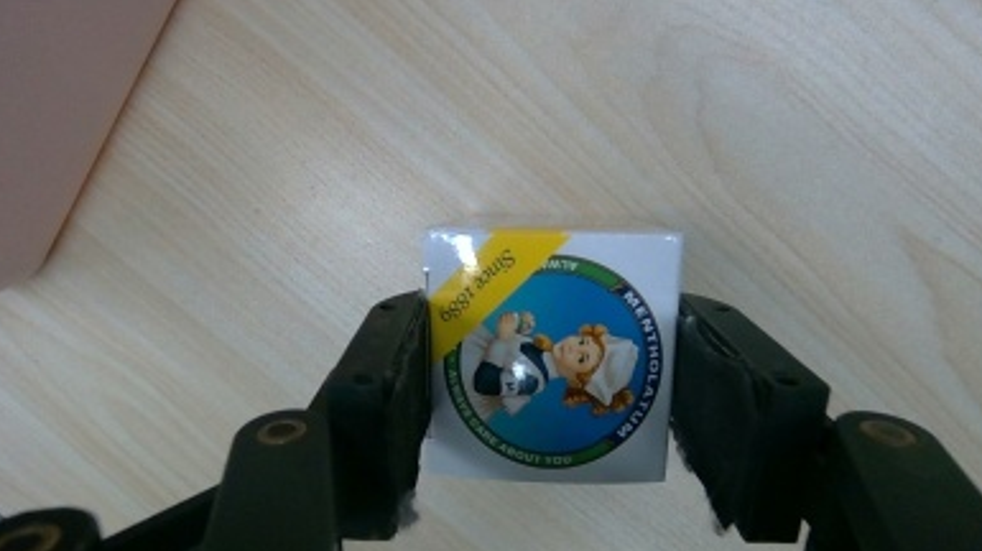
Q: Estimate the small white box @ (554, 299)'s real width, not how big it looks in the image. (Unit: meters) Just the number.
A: 0.036
